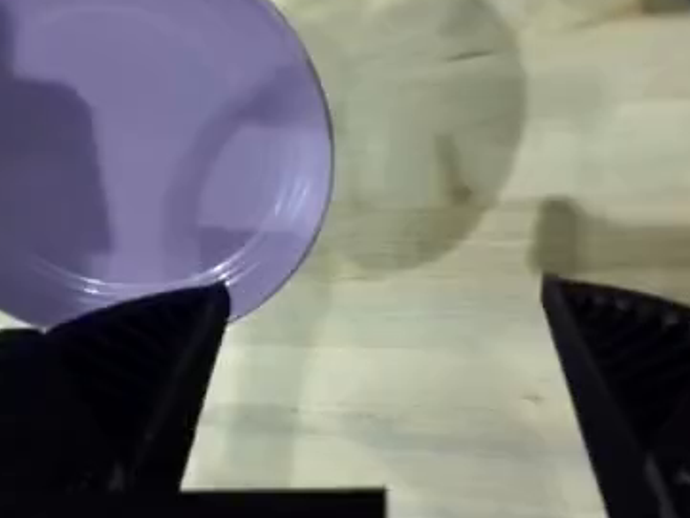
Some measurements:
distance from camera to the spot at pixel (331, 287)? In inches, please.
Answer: 19.6
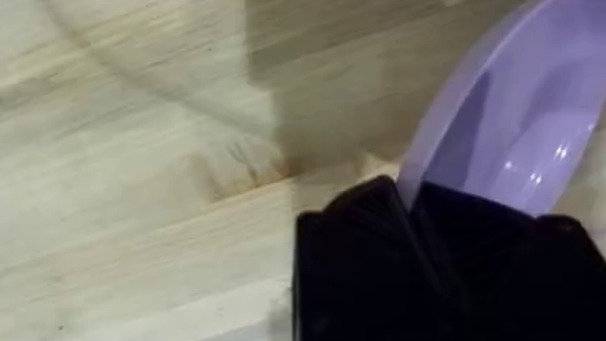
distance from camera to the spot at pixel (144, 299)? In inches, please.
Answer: 17.4
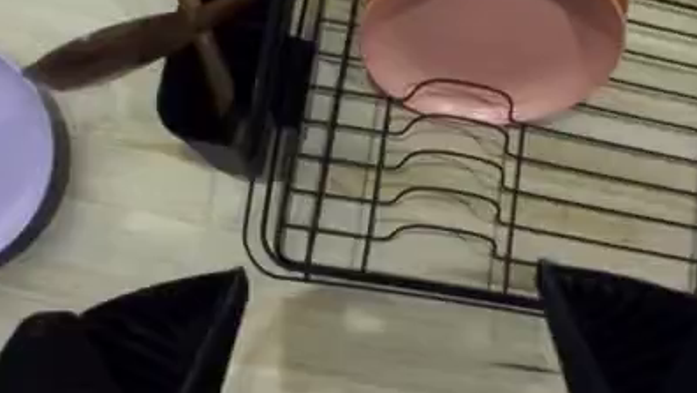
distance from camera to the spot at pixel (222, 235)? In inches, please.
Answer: 19.0
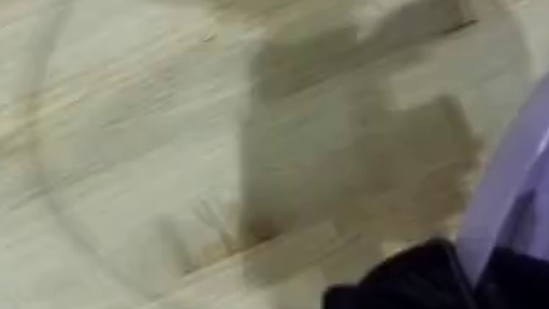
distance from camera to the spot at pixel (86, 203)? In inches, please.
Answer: 18.6
